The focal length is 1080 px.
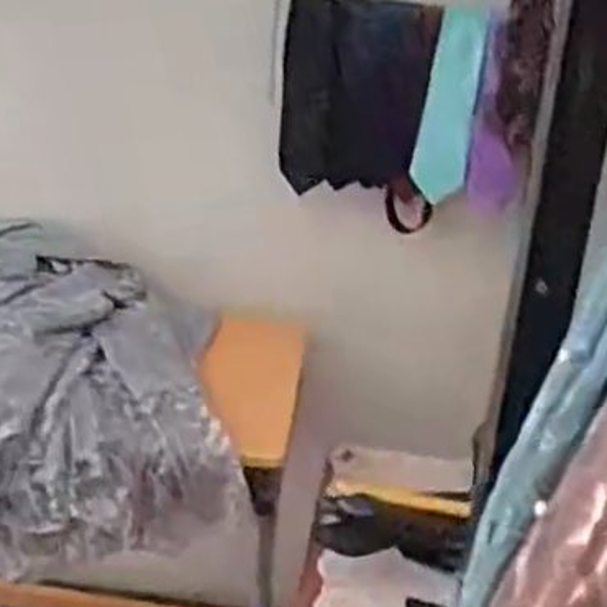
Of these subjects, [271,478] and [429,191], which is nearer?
[271,478]

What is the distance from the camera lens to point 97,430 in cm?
137.4

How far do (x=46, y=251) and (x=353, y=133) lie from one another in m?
0.532

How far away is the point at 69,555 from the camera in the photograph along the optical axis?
1.381 metres

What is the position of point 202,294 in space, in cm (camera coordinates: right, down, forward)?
(-16.6, -1.5, 176.9)

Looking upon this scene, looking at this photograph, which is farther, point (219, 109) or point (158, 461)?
point (219, 109)

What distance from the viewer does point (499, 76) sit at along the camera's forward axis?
1.455m

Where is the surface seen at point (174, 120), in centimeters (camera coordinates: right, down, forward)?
(-18.5, -26.3, 154.1)

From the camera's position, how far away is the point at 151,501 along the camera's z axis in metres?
1.390

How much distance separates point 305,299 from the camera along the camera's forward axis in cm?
173.2

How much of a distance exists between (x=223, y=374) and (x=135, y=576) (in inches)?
26.89

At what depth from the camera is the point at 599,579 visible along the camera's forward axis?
355 mm

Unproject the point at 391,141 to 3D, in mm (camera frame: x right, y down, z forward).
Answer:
(126, -232, 1559)

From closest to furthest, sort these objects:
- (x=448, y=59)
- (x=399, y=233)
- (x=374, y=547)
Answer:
(x=374, y=547), (x=448, y=59), (x=399, y=233)

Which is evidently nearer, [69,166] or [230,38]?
[230,38]

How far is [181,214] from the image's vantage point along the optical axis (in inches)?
65.89

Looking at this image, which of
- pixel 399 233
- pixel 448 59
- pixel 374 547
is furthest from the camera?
pixel 399 233

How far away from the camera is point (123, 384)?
1.442 m

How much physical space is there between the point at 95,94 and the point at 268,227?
13.14 inches

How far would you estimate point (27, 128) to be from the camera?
1.590 metres

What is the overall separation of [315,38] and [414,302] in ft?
1.443

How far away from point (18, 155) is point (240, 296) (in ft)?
1.362

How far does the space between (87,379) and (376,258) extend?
0.497 metres
